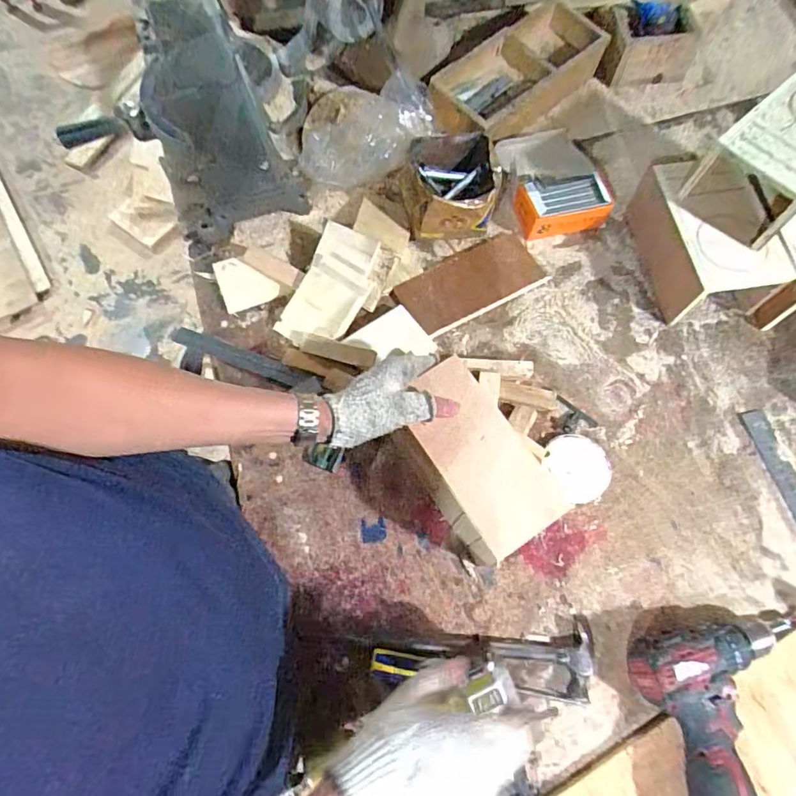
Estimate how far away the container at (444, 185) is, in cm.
72.4
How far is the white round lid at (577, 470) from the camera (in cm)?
62.3
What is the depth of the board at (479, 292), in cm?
71.2
